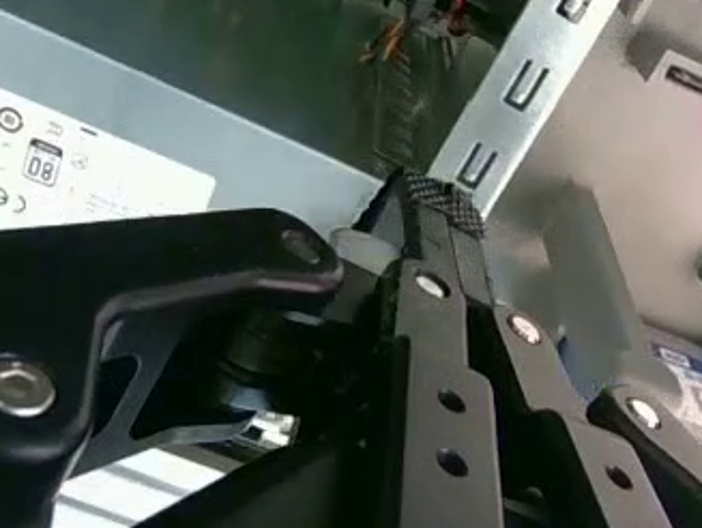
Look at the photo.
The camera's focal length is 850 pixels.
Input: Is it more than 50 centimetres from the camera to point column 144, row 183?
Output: No.
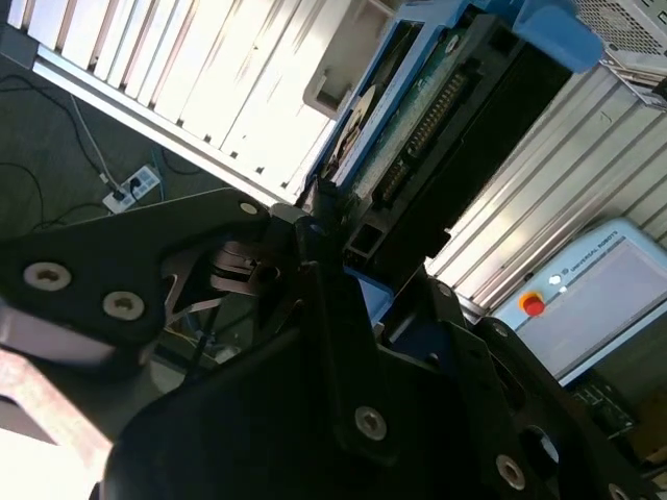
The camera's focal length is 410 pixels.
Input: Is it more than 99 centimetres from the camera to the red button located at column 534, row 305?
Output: No.
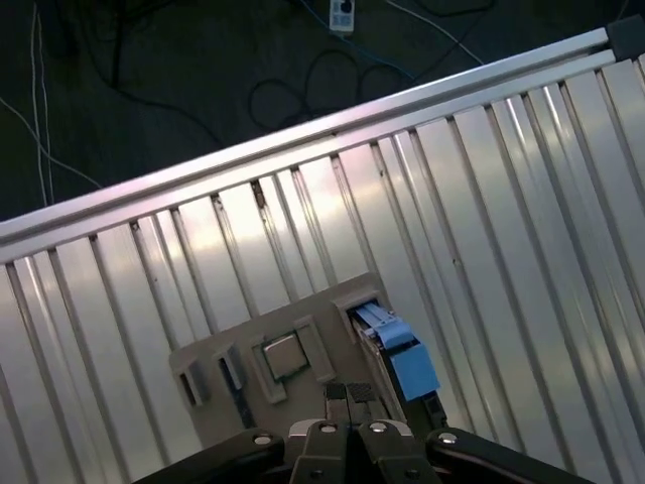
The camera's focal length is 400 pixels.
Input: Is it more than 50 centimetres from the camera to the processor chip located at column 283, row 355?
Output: No.
